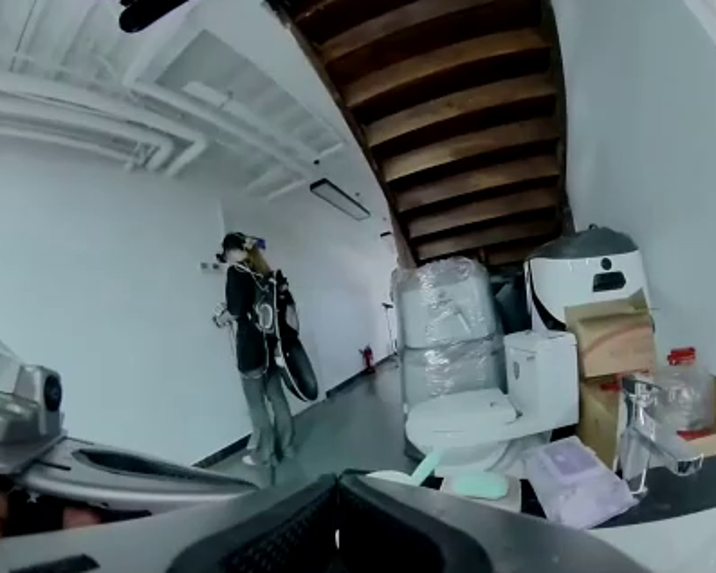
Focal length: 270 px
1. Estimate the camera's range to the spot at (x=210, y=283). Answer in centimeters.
198.6 cm
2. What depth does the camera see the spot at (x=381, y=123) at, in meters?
1.683 m
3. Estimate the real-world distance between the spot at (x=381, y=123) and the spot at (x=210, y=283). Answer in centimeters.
168.7 cm
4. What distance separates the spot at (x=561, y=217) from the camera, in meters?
1.971 m
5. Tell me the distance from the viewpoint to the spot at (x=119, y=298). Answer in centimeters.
135.2 cm
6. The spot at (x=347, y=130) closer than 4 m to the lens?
Yes
